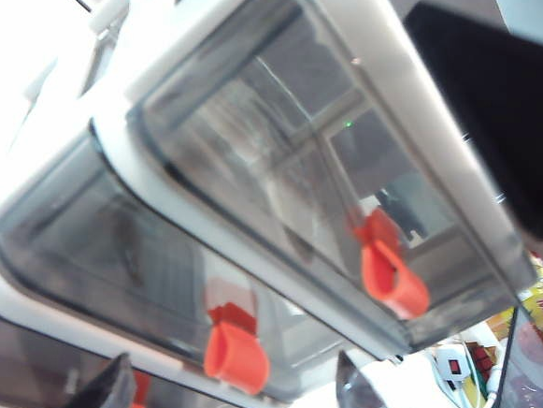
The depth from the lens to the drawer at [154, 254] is 104 millimetres.
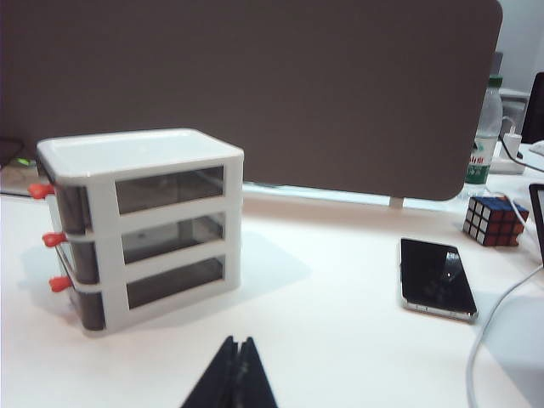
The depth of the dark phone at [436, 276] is 454 millimetres.
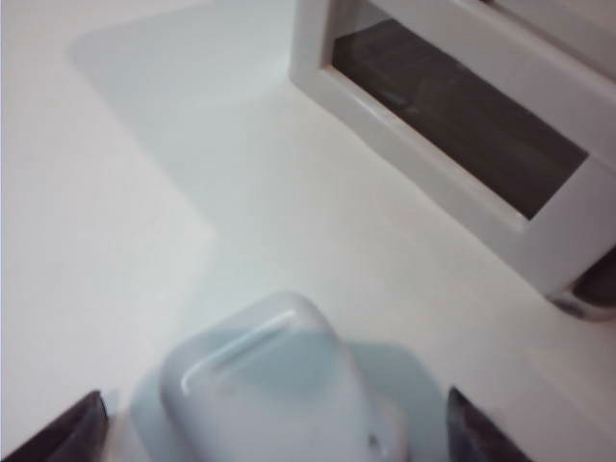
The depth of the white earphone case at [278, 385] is 93 millimetres.
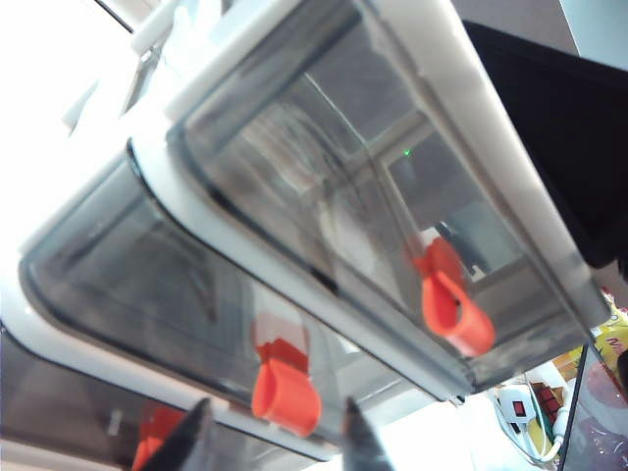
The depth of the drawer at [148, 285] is 98 millimetres.
